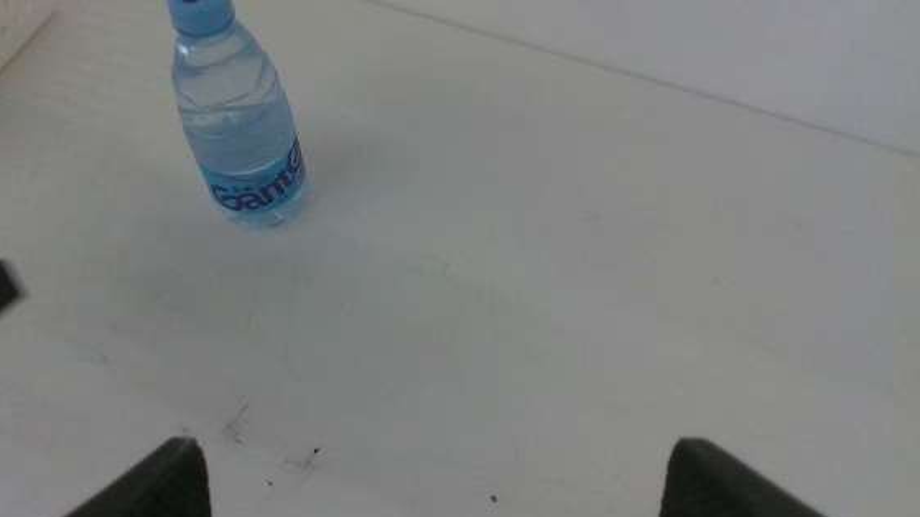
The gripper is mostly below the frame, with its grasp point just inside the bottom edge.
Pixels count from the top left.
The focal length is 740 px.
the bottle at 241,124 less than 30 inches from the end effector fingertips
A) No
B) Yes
B) Yes
